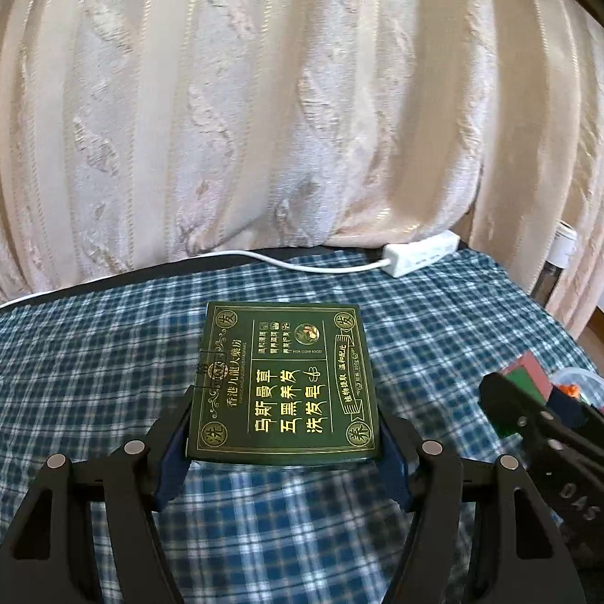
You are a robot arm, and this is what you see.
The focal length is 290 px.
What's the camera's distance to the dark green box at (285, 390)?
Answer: Looks like 9.7 centimetres.
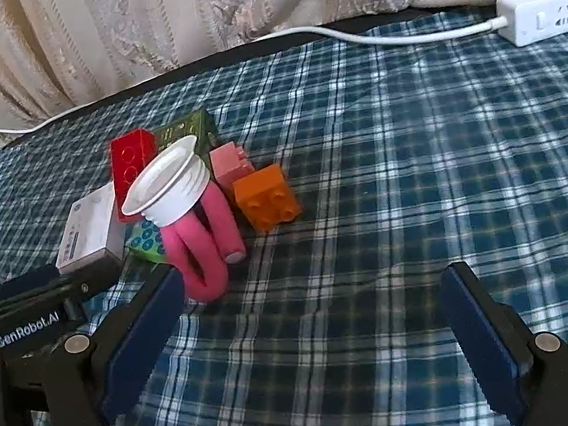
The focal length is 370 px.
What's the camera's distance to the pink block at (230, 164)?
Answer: Looks like 24.2 centimetres.
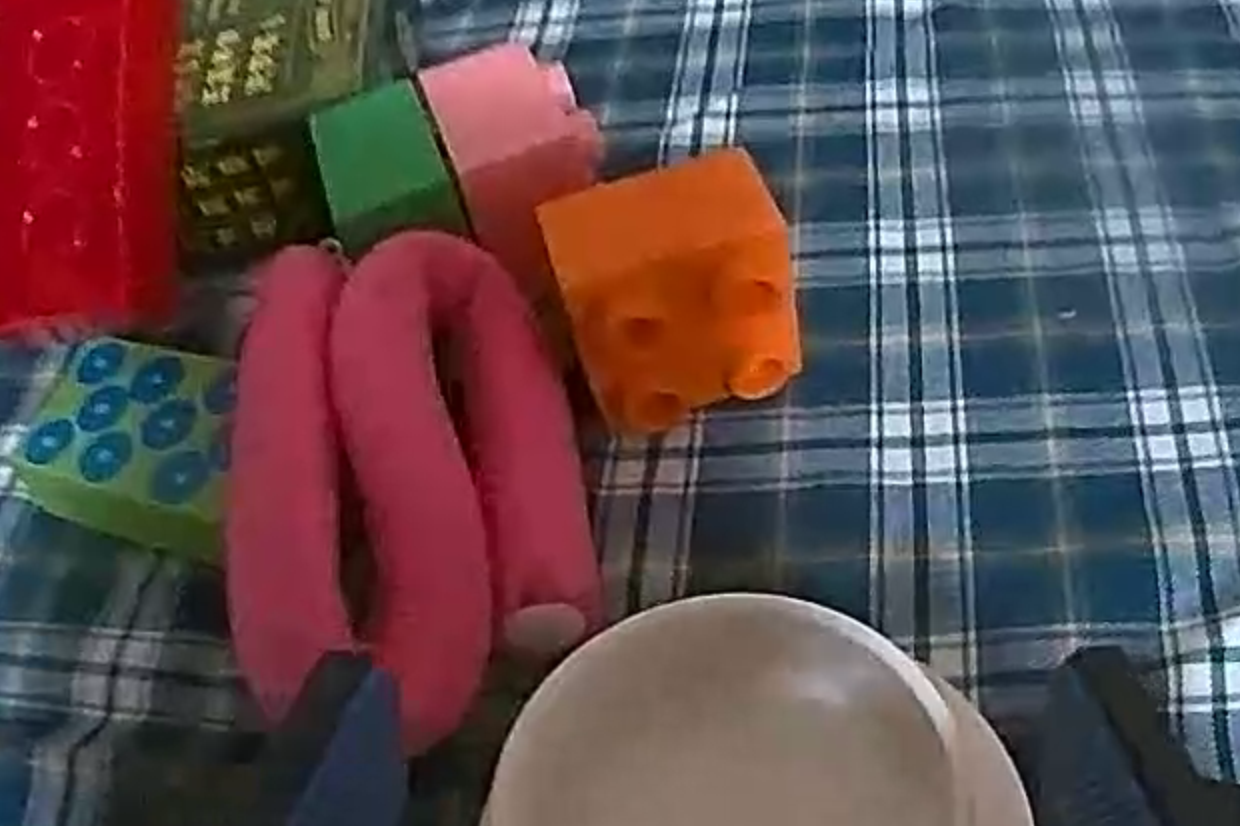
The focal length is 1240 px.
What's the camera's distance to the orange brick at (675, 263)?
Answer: Looks like 16.4 centimetres.
